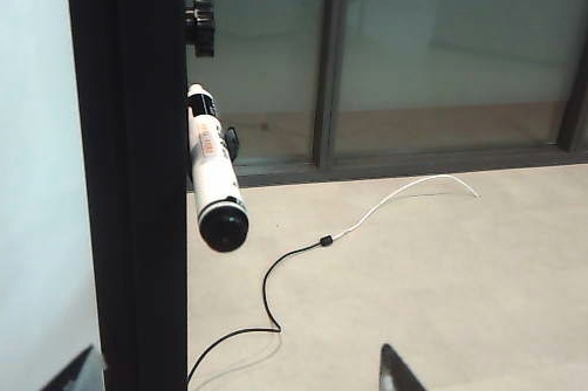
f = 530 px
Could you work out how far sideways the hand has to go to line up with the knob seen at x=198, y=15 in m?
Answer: Should be 0.026 m to the left.
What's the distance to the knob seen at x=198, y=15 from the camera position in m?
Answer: That's 0.182 m.
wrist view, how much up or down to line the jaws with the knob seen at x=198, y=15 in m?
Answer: I'd say 0.024 m up.
